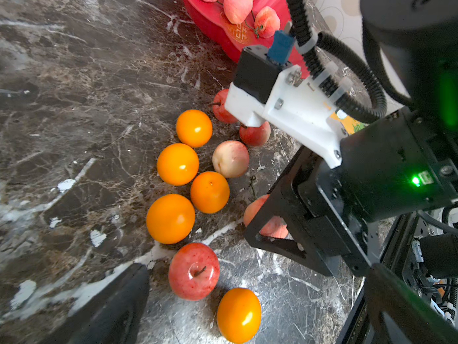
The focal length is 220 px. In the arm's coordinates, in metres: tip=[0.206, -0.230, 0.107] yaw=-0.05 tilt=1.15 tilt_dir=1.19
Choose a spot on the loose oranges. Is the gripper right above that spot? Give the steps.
Loose oranges: at (179, 164)
Going straight down, the gripper lands at: (190, 284)
Gap right in the image ≈ -0.022 m
Gap up in the image ≈ 0.077 m
Image right, in the arm's axes = (cos(yaw), sin(yaw)) = (cos(-0.05), sin(-0.05)) = (0.999, -0.050)
Image up, in the arm's axes = (-sin(yaw), cos(yaw)) = (0.050, 0.999)
Move = gap right × image right + gap up × image up = -0.022 × (0.999, -0.050) + 0.077 × (0.050, 0.999) = (-0.018, 0.078) m
Target = tip + move = (0.206, -0.230) + (-0.018, 0.078) = (0.188, -0.152) m
Length of the move = √((-0.018)² + 0.078²) = 0.080 m
Lined up (within 0.02 m)? 0.080 ≥ 0.02, so no
